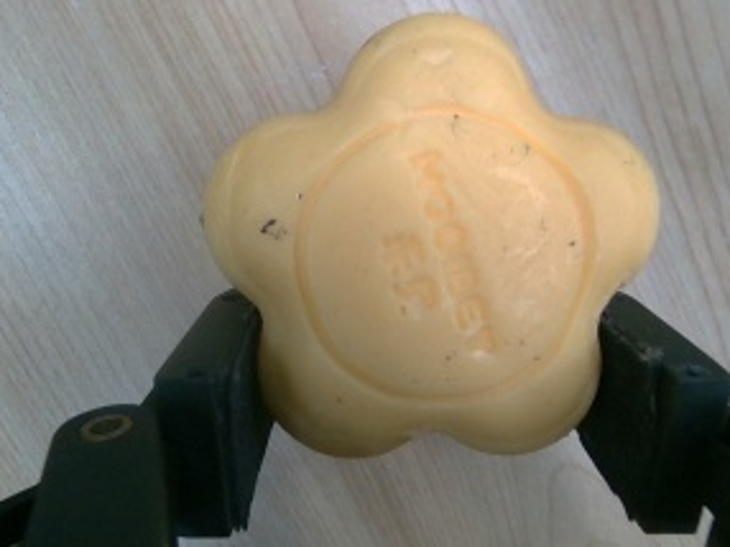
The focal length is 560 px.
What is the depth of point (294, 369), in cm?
7.4
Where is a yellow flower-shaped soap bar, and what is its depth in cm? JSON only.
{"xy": [430, 215], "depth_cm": 6.4}
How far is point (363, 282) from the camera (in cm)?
6.7
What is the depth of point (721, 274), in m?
0.122
